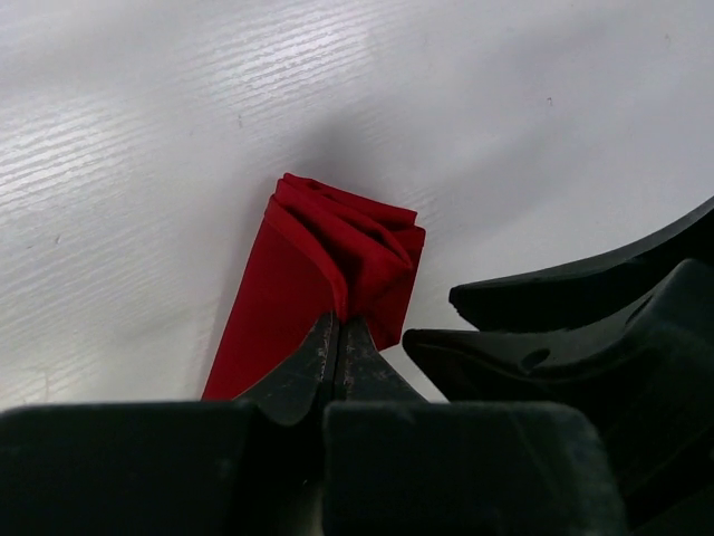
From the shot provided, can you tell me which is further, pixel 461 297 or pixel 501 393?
pixel 461 297

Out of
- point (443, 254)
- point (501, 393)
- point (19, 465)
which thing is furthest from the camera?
point (443, 254)

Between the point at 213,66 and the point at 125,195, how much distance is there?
6.4 cm

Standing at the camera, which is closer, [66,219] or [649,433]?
[649,433]

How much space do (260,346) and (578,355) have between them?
13.3 cm

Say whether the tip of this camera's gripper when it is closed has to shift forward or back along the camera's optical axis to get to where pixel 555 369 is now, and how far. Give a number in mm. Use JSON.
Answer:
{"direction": "back", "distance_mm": 54}

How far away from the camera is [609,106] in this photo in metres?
0.26

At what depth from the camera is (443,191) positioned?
23.1cm

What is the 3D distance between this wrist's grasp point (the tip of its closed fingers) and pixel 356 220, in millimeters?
37

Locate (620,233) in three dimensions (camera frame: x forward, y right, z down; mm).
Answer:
(287, 173, -27)

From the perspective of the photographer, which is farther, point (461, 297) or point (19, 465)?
point (461, 297)

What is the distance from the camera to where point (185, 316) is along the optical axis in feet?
0.66

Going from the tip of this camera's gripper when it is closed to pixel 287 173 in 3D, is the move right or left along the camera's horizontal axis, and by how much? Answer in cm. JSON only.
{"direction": "left", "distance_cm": 2.6}

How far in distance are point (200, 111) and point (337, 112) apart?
6.0 cm

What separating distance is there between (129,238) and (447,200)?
0.15 m

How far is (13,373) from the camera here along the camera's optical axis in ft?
0.59

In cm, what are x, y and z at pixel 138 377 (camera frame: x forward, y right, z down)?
(20.0, -10.2, 4.8)

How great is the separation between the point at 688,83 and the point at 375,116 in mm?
216

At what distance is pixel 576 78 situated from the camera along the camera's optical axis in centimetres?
24.2

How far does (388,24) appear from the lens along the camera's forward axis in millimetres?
197

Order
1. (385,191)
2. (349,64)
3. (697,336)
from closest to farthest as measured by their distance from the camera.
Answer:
(697,336) → (349,64) → (385,191)

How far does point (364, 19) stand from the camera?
0.632 feet

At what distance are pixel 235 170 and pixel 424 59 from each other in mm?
104

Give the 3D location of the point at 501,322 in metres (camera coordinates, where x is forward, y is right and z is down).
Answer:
(0.177, 0.058, 0.019)

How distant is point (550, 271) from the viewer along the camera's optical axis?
15.4 cm

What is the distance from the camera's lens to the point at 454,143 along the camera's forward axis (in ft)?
0.74

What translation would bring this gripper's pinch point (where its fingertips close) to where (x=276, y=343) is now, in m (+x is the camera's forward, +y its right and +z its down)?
(0.037, -0.030, 0.013)
